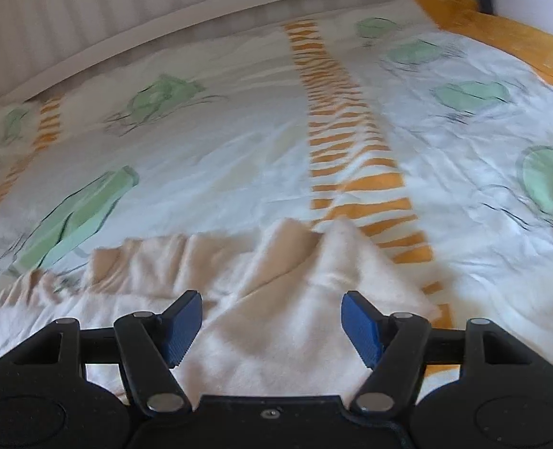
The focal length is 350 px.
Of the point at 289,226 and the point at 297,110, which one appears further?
the point at 297,110

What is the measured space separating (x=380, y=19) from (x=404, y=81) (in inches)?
18.27

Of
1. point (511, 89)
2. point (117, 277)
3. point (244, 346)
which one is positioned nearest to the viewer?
point (244, 346)

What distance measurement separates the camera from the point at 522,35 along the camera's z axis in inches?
22.80

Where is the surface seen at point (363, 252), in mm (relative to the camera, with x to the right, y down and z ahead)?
(70, 23, 281)

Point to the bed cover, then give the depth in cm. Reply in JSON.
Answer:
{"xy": [220, 133], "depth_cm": 59.1}

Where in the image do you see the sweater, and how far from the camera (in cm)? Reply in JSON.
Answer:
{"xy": [268, 285], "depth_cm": 25.9}

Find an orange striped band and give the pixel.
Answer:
[344,118]

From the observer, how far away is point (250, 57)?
0.949 meters

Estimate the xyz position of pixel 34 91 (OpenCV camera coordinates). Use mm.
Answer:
(-917, -500, 1053)

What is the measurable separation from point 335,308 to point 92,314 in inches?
8.55

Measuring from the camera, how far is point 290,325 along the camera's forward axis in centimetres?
24.3

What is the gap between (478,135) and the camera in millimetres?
382

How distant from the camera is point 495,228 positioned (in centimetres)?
25.0

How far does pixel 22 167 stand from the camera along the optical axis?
0.845 meters

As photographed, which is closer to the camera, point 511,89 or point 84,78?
point 511,89

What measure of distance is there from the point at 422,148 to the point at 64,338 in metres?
0.400

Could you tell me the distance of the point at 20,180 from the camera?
76.7 centimetres

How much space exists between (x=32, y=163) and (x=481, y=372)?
110.6 centimetres

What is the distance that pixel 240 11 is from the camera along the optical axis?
40.98 inches
